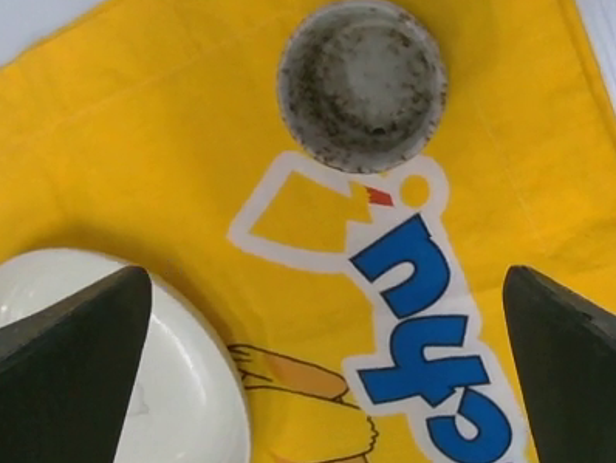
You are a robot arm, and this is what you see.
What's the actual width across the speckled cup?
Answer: 2.8 in
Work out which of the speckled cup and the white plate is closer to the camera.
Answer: The speckled cup
